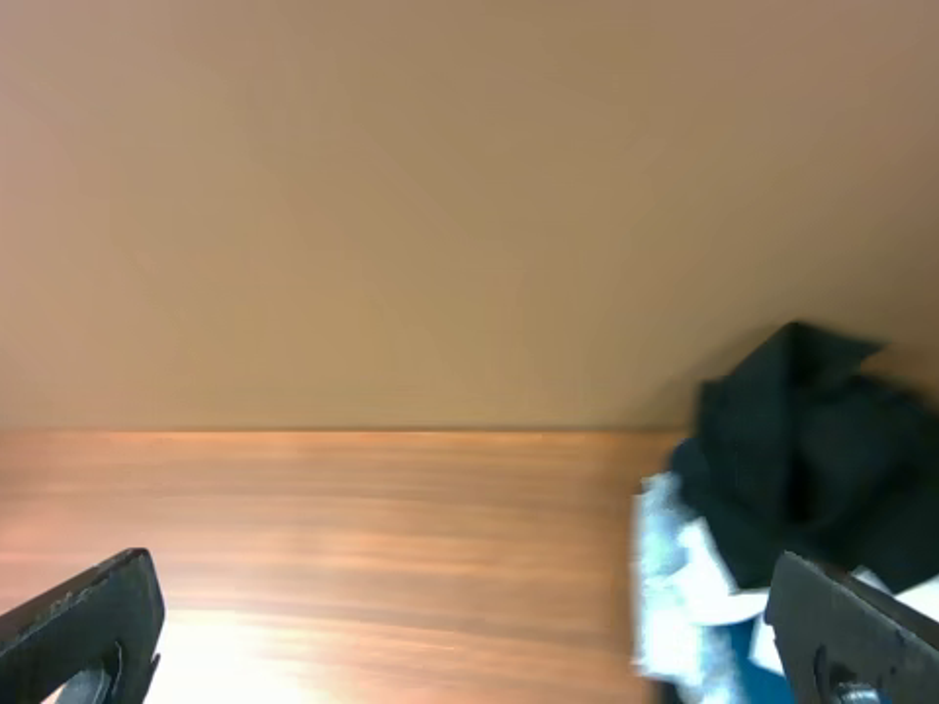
| the black cloth near (x=830, y=472) from gripper fingertips | 383 millimeters |
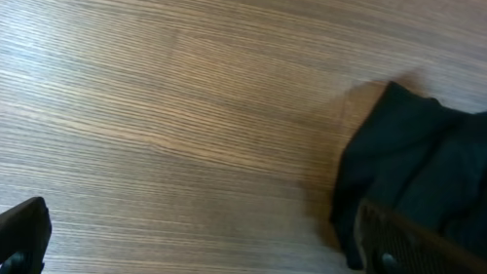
| the black cloth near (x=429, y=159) from gripper fingertips | 274 millimeters |
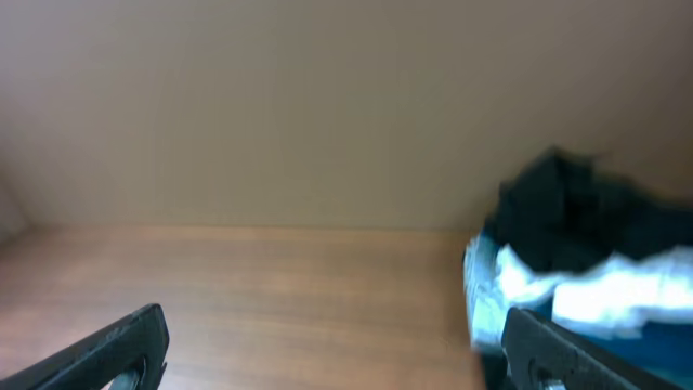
| the black cloth near (x=574, y=216) from gripper fingertips | 369 millimeters |
